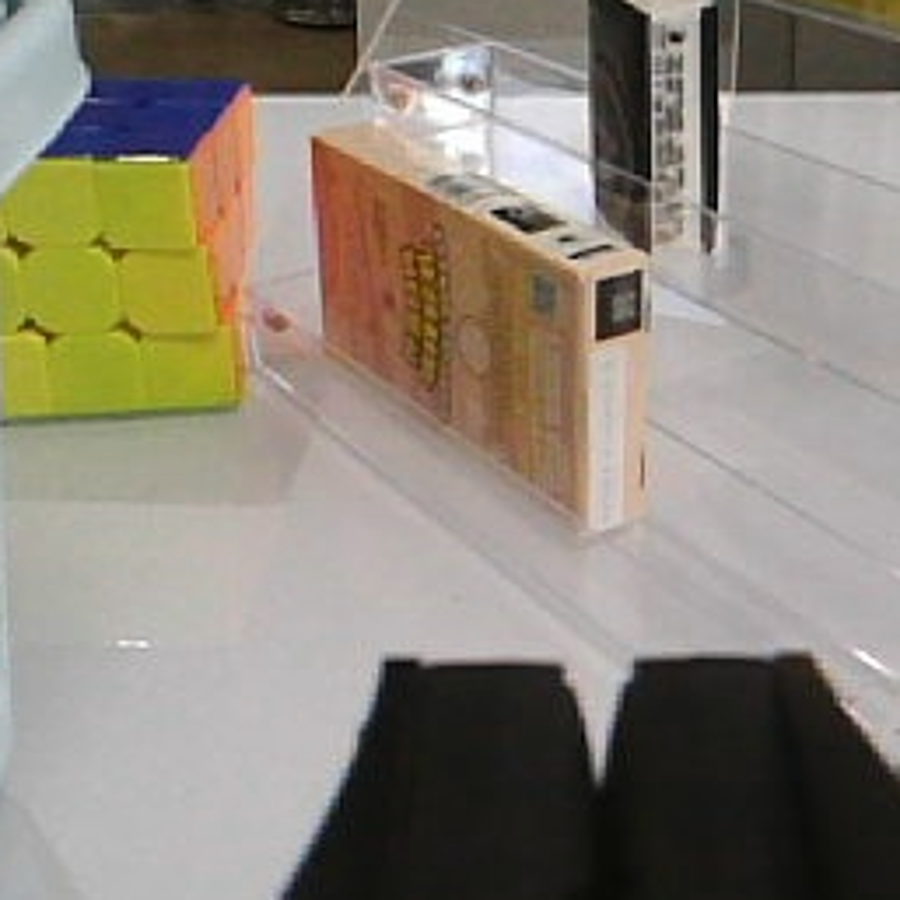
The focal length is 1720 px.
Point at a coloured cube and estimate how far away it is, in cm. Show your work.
Position in the image: (124, 236)
Endpoints: (122, 78), (122, 411)
Size in the image = 411 - 78 = 333 px
Real size ~ 11.5 cm
Distance = focal length * real size / size in the image = 1720 * 11.5 / 333 = 59.4 cm
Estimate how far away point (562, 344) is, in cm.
47.5
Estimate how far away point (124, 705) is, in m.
0.43
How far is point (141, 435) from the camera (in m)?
0.56
